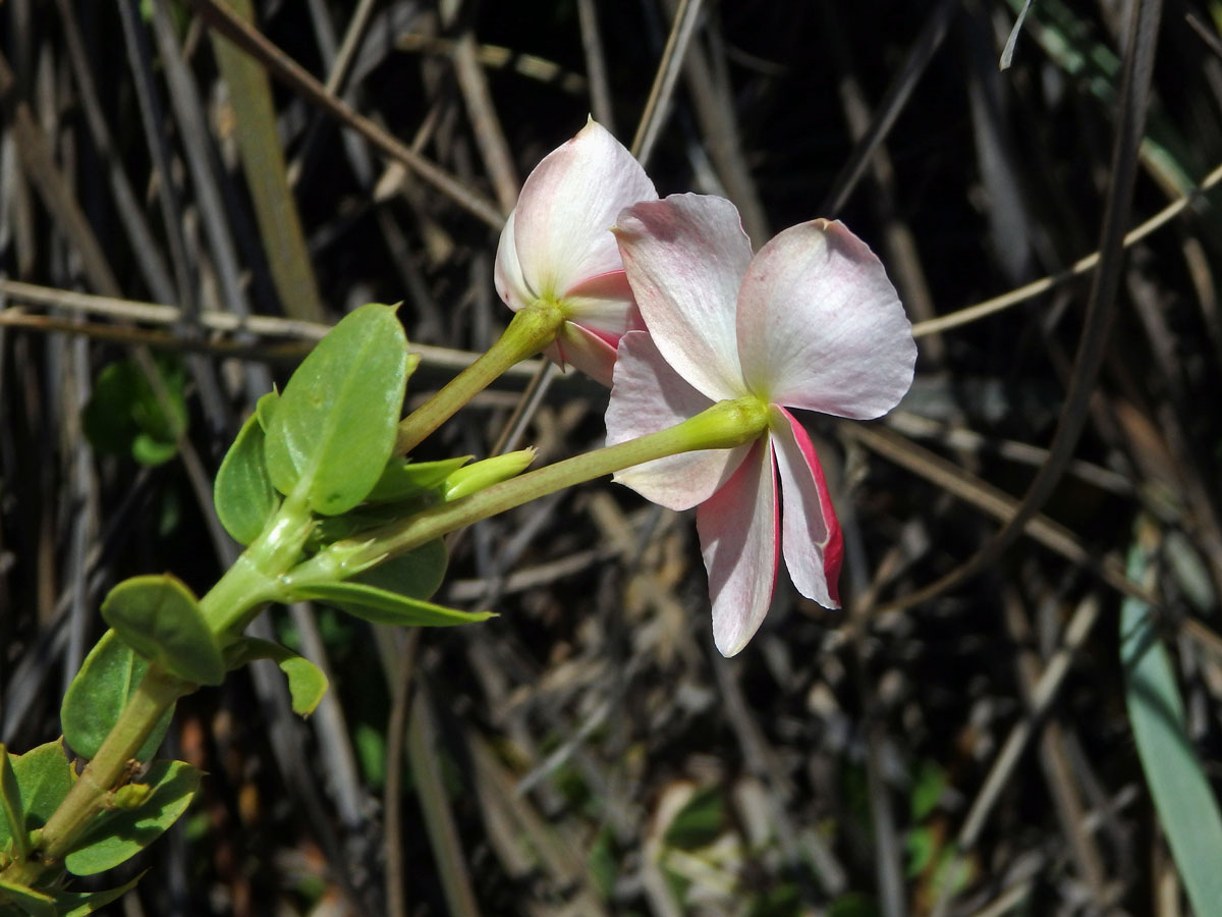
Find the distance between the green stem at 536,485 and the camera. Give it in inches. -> ~3.3 in
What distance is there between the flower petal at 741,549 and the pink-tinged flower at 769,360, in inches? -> ~0.6 in
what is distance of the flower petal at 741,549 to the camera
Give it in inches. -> ~3.9 in
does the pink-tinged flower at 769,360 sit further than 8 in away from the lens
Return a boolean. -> false
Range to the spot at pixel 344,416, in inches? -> ~3.4 in
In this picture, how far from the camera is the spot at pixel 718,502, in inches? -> ~4.0 in
